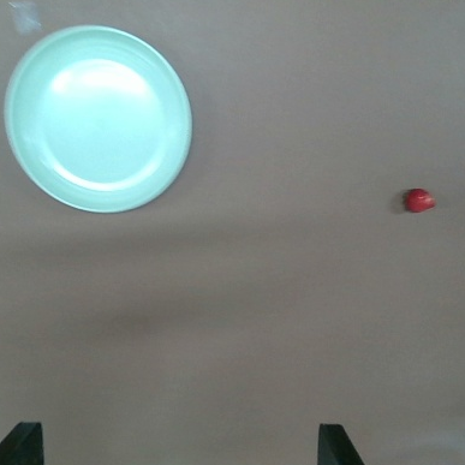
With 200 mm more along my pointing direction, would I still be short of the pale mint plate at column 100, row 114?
Yep
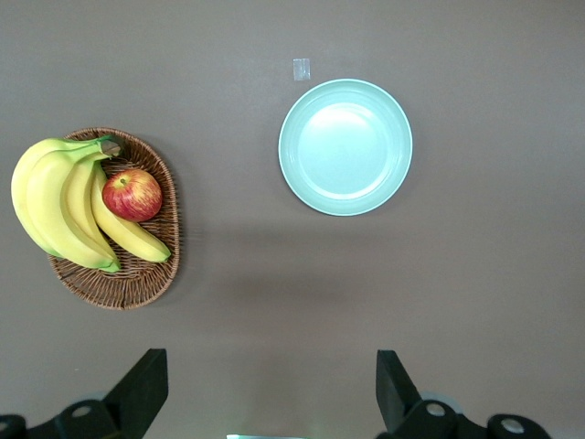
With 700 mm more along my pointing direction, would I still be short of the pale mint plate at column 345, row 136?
Nope
